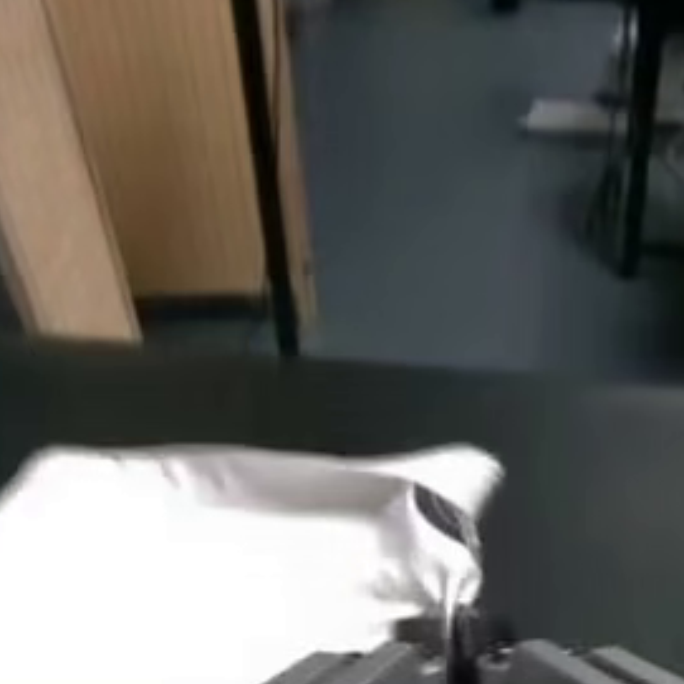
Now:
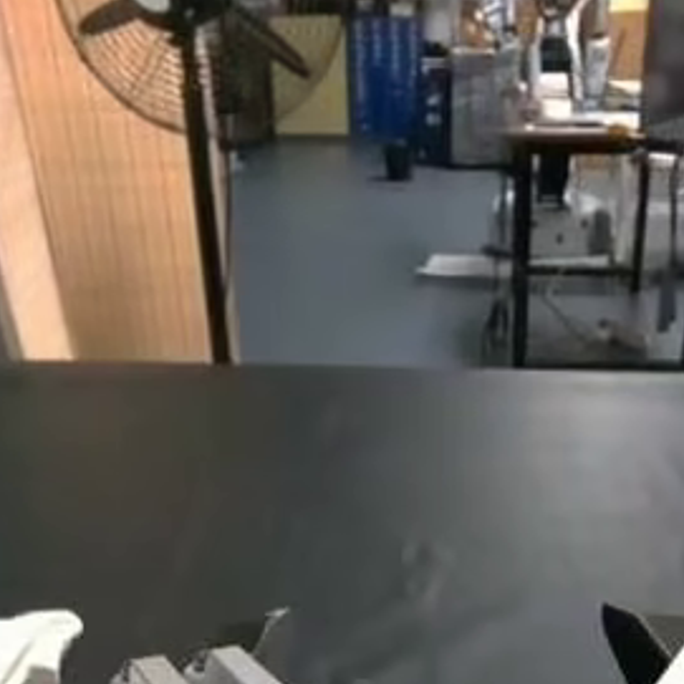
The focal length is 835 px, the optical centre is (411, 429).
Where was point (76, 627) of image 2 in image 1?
out of view
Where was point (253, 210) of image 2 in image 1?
[342, 48]
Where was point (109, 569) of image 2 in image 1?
out of view
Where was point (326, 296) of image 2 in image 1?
[416, 152]
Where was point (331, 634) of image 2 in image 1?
out of view
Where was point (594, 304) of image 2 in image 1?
out of view
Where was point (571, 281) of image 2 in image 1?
out of view
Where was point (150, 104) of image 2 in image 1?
out of view
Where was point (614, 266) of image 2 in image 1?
out of view
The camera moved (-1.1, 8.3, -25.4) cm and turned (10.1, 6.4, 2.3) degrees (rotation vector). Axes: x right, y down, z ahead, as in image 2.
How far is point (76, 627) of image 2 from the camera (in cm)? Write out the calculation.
Same point in image 1: out of view, so can't triangulate
Depth ≈ 35.5 cm
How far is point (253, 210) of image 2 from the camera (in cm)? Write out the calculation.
Same point in image 1: (342, 48)
Lens distortion: small
Without the rotation = (342, 48) rotated by (-10.1, -6.4, -2.3) degrees = (242, 214)
Disparity in x = 242 − 253 = -11 px
Pixels from centre = 242 − 411 = -169 px
Depth = (focal length × move right − pixels from centre × move ahead) ÷ disparity = (835 × (-1.1) − (-169) × (-25.4)) ÷ (-11) = (-918.5 − 4292.6) ÷ (-11) = -5211.1 ÷ (-11) = 473.7 cm
